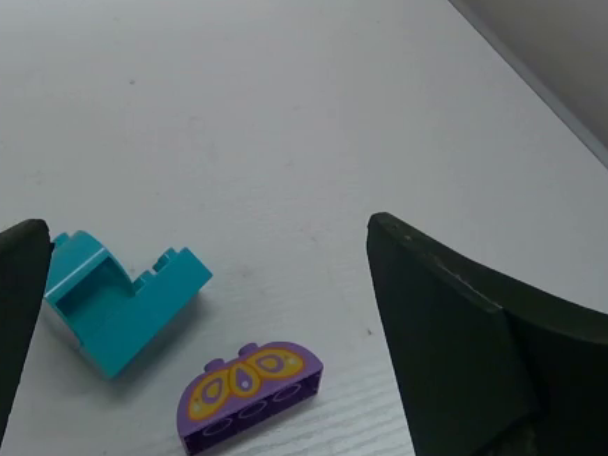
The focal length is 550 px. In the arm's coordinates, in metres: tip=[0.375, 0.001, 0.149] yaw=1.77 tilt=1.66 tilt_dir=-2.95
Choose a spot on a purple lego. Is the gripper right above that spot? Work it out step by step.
Purple lego: pixel (241, 392)
Where the gripper would land: (230, 384)
Error right in the picture ≈ 0.005 m
Error up in the picture ≈ -0.003 m
Picture right, in the arm's axes = (cos(yaw), sin(yaw)) = (cos(1.77), sin(1.77)) = (-0.198, 0.980)
Picture up, in the arm's axes = (-sin(yaw), cos(yaw)) = (-0.980, -0.198)
Move = error right × picture right + error up × picture up = 0.005 × (-0.198, 0.980) + (-0.003) × (-0.980, -0.198) = (0.002, 0.005) m
Target = tip + move = (0.375, 0.001) + (0.002, 0.005) = (0.377, 0.006) m
Length of the move = √(0.002² + 0.005²) = 0.005 m
Lined up (within 0.02 m)? 0.005 < 0.02, so yes
